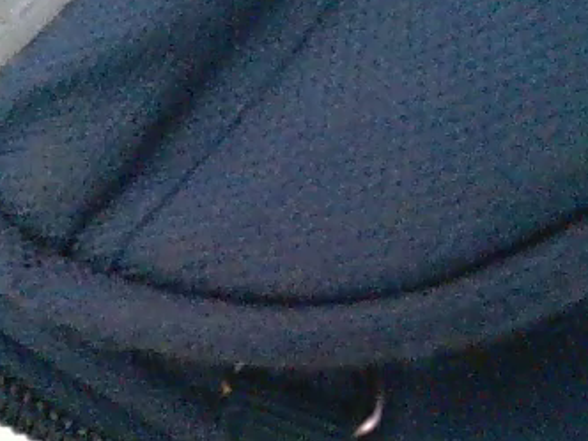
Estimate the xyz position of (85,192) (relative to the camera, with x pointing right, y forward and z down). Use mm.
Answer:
(-21, 70, -3)

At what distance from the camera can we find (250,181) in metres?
0.07

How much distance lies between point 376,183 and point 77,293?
0.103ft

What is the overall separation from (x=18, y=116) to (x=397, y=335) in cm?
4.3

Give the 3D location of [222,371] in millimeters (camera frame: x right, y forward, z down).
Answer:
(-7, 70, 15)

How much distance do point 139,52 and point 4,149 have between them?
1.7 centimetres

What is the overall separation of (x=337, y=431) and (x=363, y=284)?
0.01 meters

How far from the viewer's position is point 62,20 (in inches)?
2.73

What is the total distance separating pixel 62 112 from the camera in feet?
0.23

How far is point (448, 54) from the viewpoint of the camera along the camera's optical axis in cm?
6.9

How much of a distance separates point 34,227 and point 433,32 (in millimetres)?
44

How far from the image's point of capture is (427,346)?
6.6cm

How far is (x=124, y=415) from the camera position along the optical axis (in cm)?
7.5

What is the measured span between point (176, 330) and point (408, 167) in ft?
0.09

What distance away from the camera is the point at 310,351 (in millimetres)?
67

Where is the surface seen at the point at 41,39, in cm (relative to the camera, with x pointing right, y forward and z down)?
(-2.5, 6.9, -1.8)

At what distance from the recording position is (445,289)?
0.217ft

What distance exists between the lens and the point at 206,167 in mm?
71
